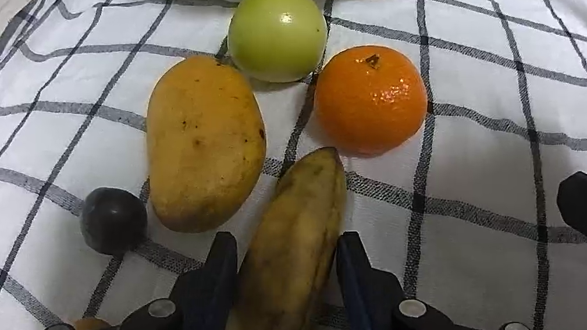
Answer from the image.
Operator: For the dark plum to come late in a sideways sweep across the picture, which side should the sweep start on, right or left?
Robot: Right.
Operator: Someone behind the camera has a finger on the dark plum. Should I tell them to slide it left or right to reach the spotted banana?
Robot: Right.
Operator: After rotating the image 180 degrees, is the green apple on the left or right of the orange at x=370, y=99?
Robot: Right.
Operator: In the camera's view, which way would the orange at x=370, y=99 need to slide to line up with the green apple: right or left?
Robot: Left.
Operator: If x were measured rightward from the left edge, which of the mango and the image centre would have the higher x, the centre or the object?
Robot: The centre.
